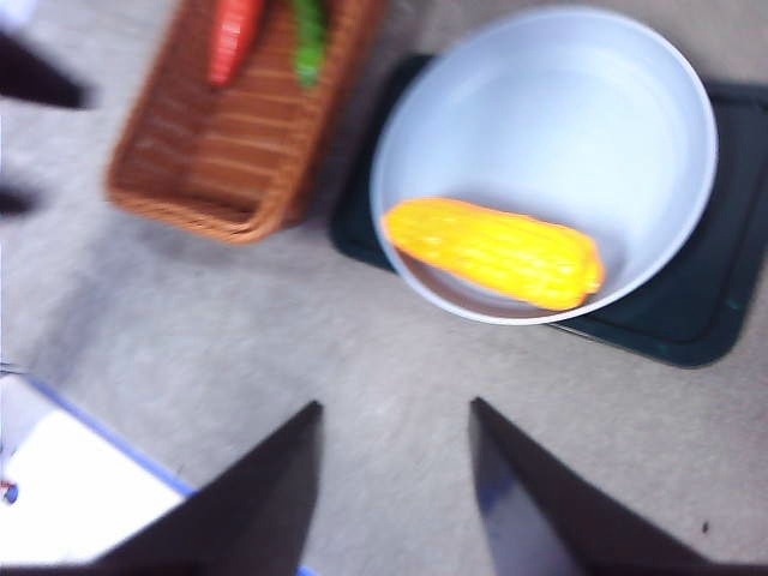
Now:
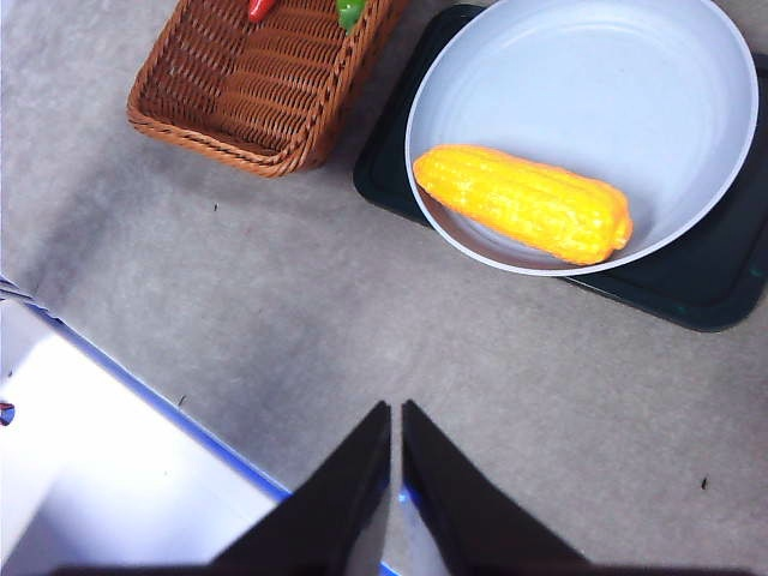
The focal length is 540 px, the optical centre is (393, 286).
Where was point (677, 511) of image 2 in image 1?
hidden
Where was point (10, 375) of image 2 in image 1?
[13, 452]
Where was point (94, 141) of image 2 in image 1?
[78, 214]
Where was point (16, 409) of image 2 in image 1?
[19, 489]
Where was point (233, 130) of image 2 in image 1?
[207, 196]
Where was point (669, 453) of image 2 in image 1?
[666, 497]
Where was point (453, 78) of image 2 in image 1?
[417, 129]
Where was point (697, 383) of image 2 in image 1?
[688, 422]
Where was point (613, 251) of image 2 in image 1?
[587, 295]
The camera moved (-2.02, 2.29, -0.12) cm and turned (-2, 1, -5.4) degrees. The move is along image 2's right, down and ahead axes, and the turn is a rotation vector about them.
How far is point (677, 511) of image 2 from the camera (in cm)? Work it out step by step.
In image 1: hidden, so can't triangulate
Estimated depth ≈ 27.2 cm
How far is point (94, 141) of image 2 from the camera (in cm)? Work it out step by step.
In image 1: (78, 214)
Lens distortion: small
With the camera's turn undone = (78, 214) rotated by (2, -1, 5.4) degrees = (72, 164)
Parallax in y = 164 − 141 = 23 px
Pixels from centre = 164 − 286 = -122 px
Depth = (focal length × move down − pixels from centre × move ahead) ÷ parallax = (540 × 2.29 − (-122) × (-0.12)) ÷ 23 = (1236.6 − 14.64) ÷ 23 = 1221.96 ÷ 23 = 53.1 cm
